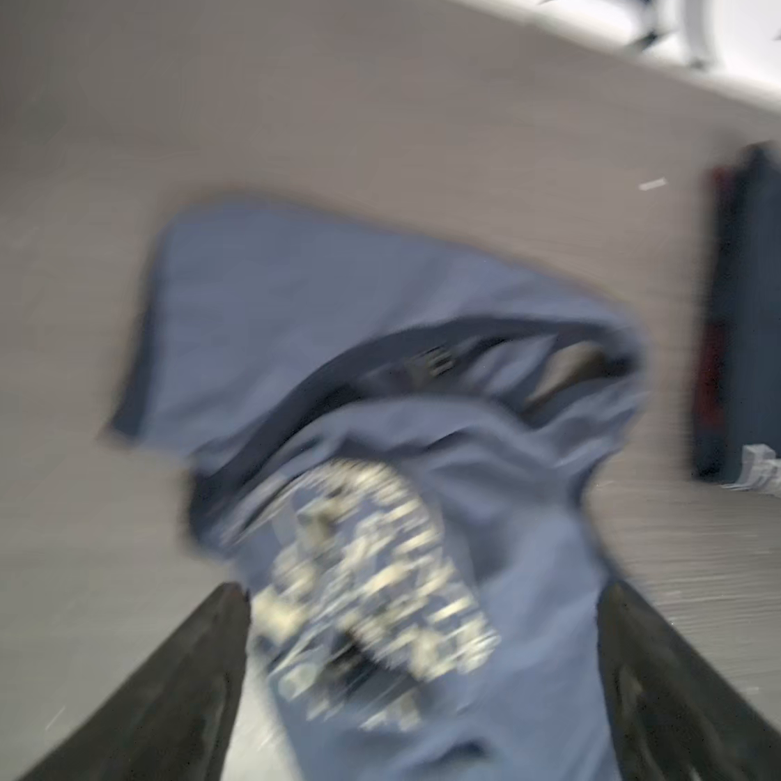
fingertip-to-cloth located at (313,292) lateral offset:
left 6.0 centimetres
forward gap from the fingertips along the tool axis to the cloth located at (313,292):
22.1 centimetres
